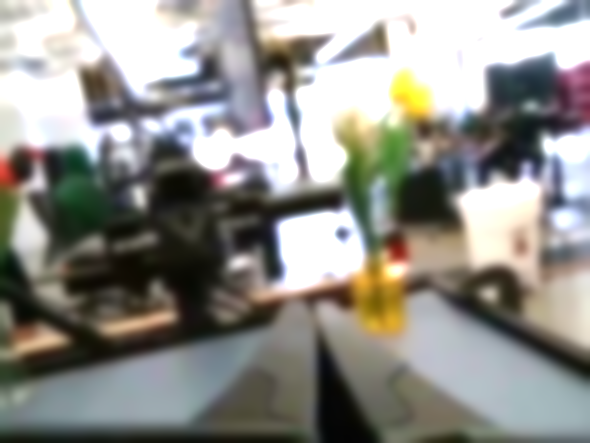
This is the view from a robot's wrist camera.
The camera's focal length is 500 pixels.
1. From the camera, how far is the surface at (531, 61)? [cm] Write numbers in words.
four hundred three centimetres
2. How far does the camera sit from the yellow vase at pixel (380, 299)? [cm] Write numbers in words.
sixty-six centimetres
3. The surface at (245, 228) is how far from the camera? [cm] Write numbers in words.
sixty-one centimetres
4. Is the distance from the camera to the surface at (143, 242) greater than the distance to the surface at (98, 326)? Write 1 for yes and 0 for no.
0
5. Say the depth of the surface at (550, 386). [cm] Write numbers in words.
forty-eight centimetres
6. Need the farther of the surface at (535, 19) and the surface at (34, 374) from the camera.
the surface at (535, 19)
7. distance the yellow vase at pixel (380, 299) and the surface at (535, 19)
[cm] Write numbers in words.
five hundred forty-seven centimetres
